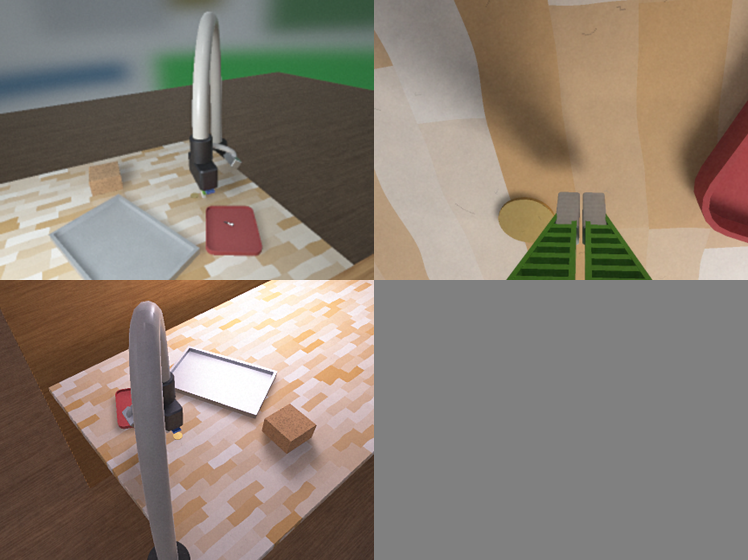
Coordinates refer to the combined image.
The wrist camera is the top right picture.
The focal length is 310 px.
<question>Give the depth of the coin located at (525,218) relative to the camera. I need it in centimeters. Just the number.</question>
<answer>13.8</answer>
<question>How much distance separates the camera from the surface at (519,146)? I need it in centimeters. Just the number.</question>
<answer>12.3</answer>
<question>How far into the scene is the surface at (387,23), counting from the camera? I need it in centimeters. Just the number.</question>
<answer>10.5</answer>
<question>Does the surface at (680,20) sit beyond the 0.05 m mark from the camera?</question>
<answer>Yes</answer>
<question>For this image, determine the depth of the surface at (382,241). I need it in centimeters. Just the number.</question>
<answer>15.5</answer>
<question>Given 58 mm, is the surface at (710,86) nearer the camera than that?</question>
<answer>No</answer>
